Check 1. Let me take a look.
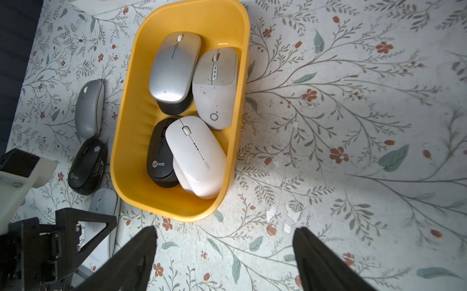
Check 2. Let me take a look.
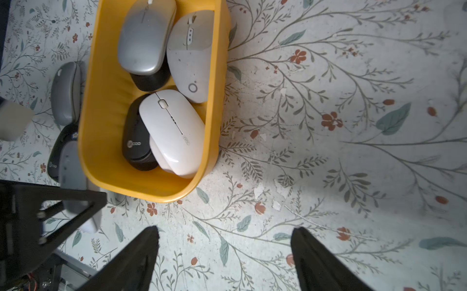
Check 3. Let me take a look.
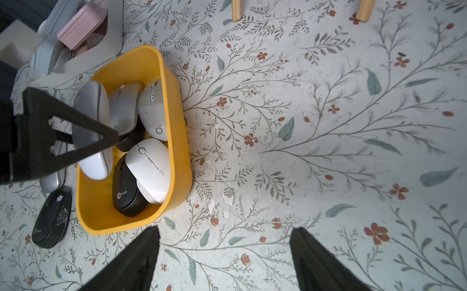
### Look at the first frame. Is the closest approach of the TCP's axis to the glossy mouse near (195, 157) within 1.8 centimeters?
No.

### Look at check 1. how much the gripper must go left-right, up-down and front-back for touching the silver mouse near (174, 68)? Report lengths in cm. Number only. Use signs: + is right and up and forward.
(-7.0, 7.3, 17.1)

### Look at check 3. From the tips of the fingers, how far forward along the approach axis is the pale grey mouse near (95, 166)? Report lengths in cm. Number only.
9.4

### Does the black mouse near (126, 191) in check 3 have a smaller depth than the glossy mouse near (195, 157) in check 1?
No.

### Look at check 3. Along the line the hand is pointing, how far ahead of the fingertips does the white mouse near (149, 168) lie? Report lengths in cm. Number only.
12.0

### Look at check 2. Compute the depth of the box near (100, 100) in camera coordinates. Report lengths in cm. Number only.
20.9

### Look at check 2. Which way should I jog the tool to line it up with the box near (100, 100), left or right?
left

